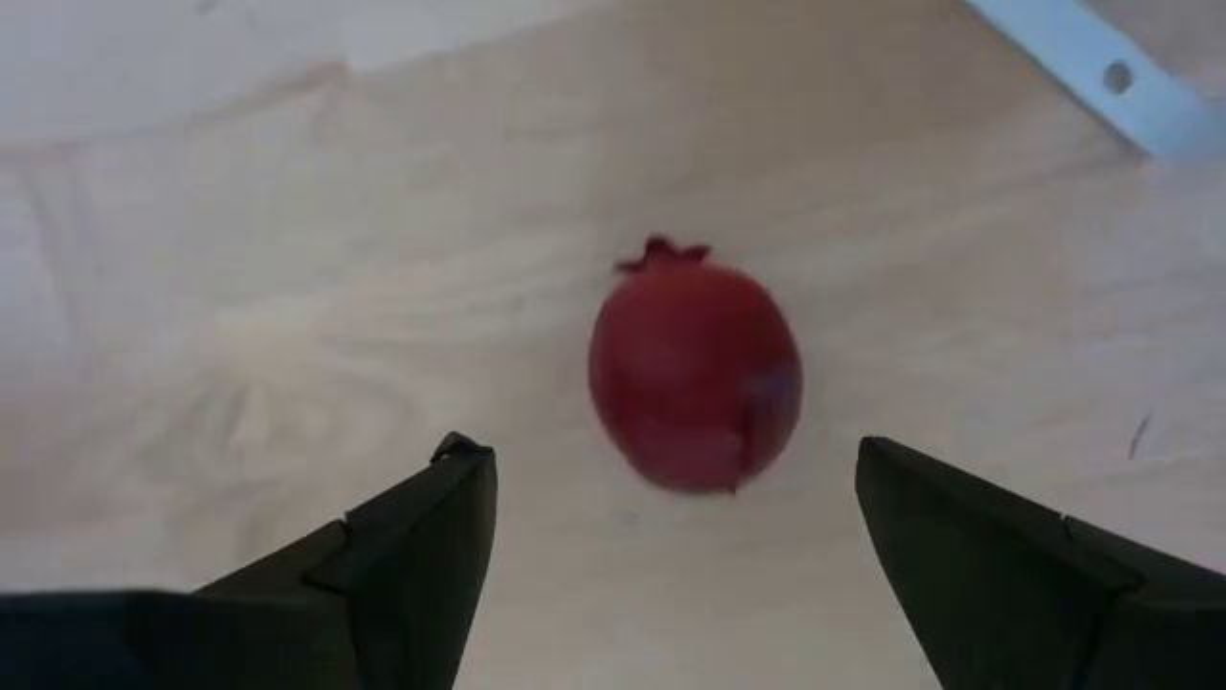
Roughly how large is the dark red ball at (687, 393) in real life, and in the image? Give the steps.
Actual size ≈ 4.7 cm
Edges: (653, 482), (735, 271)
Apparent size = sqrt((735 - 653)^2 + (482 - 271)^2) = 226 px
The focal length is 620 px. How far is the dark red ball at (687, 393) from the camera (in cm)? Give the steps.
Distance = focal length * actual size / apparent size = 620 * 4.7 / 226 = 12.9 cm
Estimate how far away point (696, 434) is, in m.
0.121
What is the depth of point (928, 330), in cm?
15.7
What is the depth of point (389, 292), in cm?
16.6
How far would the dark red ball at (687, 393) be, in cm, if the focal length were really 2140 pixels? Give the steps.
Distance = focal length * actual size / apparent size = 2140 * 4.7 / 226 = 44.5 cm
